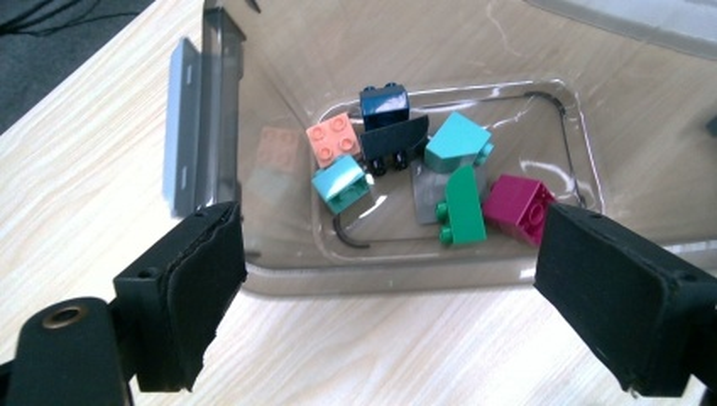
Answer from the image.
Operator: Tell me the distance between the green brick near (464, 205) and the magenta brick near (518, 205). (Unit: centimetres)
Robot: 3.3
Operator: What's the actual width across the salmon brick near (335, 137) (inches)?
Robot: 1.3
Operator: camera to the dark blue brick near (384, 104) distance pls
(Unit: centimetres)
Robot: 24.7
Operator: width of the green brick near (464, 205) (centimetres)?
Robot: 2.7
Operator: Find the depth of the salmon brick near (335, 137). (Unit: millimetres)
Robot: 258
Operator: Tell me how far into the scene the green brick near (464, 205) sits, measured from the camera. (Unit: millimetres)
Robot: 227
